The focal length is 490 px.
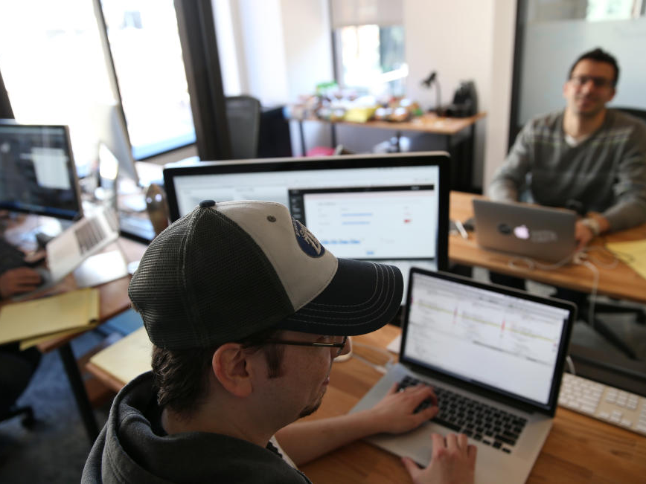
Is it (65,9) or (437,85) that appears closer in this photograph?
(65,9)

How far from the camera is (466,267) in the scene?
211cm

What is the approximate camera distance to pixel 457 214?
2.12 metres

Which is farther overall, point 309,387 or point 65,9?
point 65,9

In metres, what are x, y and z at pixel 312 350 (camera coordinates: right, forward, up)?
(-0.01, 0.69, -0.15)

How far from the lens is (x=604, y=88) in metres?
2.12

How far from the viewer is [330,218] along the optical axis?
4.21 feet

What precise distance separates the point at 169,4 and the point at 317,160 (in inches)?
52.3

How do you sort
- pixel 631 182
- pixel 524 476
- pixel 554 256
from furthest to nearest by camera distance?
1. pixel 631 182
2. pixel 554 256
3. pixel 524 476

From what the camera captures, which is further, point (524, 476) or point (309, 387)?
point (524, 476)

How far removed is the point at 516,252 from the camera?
175cm

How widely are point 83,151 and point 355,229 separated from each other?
6.60 ft

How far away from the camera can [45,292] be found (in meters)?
1.85

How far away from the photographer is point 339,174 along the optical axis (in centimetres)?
123

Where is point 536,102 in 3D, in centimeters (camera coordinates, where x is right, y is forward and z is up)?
(160, 368, 104)

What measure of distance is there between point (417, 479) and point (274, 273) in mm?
547

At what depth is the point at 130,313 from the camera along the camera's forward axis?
2.63m

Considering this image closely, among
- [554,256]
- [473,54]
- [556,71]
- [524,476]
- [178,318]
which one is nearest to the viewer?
[178,318]

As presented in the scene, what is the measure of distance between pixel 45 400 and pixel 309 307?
2.31m

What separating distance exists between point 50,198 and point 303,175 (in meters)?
1.42

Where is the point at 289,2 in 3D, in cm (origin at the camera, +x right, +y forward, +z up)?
(-32, 463, 229)

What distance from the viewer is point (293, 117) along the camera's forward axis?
452 centimetres

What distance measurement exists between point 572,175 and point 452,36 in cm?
242
